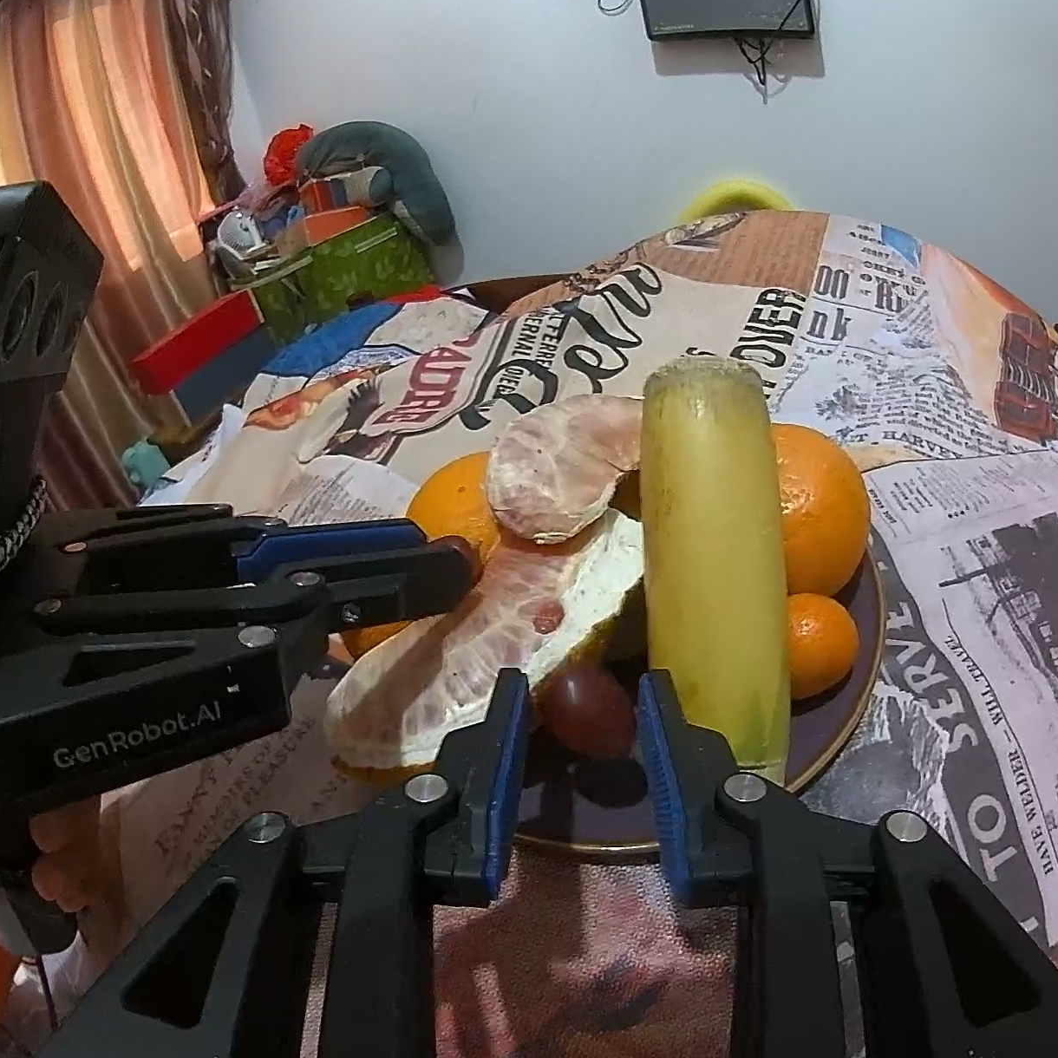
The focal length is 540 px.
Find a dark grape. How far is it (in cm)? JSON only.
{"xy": [591, 711], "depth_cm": 12.9}
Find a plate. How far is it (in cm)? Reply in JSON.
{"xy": [819, 728], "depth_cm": 14.3}
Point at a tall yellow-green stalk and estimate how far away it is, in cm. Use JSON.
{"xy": [716, 554], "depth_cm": 12.6}
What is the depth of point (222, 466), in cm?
36.9
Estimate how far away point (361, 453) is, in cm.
28.8
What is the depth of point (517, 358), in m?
0.372
